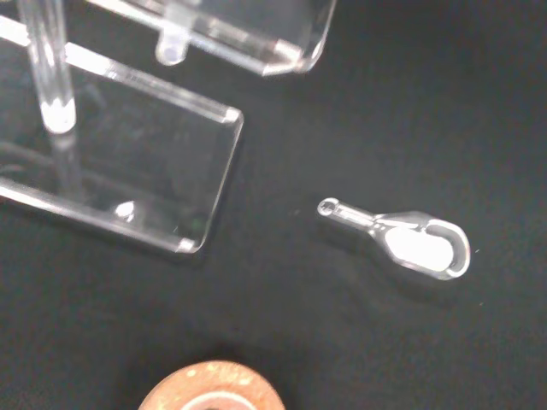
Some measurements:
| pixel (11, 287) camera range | 10.8 in. |
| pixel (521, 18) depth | 17.7 in. |
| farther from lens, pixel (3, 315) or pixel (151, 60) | Pixel (151, 60). |
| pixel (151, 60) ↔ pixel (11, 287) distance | 6.3 in. |
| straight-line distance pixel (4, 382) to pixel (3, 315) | 1.3 in. |
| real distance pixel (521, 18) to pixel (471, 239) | 8.4 in. |
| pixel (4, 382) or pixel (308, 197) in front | Pixel (4, 382). |
